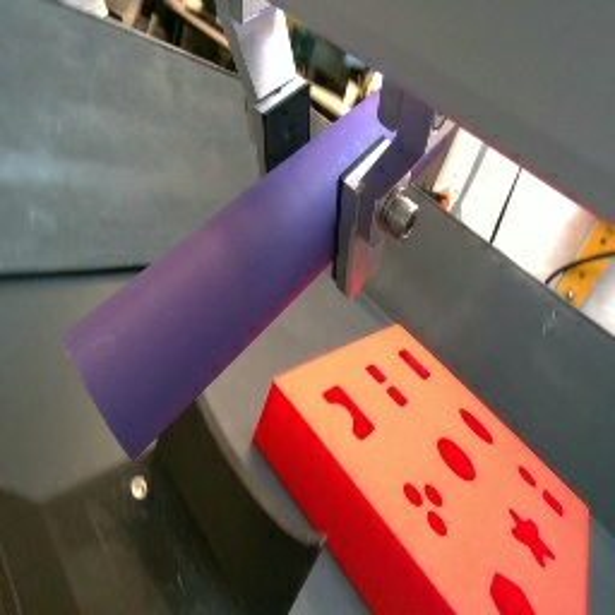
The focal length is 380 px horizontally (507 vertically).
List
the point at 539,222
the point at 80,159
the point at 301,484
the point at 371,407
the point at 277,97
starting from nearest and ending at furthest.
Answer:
the point at 277,97, the point at 301,484, the point at 371,407, the point at 80,159, the point at 539,222

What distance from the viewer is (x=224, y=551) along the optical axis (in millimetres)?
214

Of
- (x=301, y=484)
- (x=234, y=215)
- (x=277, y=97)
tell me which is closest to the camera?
(x=234, y=215)

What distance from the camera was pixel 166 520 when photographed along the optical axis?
8.74 inches

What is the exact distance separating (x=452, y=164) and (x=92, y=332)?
62.8cm

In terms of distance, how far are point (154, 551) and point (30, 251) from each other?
0.745 feet

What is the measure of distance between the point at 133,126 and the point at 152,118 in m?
0.03

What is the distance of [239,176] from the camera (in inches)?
20.32

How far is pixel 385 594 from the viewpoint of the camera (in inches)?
9.38

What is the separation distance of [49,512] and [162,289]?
16.5 cm

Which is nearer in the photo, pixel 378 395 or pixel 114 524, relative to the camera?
pixel 114 524

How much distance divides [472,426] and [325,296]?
240mm

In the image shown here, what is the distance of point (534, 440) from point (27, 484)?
53.7cm

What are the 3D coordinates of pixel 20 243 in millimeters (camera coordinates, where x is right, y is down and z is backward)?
(-233, -40, -308)

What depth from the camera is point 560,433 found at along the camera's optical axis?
0.47m

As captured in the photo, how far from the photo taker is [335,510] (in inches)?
10.15

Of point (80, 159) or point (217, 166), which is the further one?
point (217, 166)

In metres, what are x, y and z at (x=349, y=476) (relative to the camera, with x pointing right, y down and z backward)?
(0.033, 0.085, -0.249)

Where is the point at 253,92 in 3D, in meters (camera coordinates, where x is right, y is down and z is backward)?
(-0.016, -0.056, -0.131)

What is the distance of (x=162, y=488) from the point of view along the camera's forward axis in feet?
0.77

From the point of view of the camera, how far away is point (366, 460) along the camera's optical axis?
0.873 ft

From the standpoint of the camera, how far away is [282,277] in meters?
0.11

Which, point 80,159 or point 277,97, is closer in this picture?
point 277,97
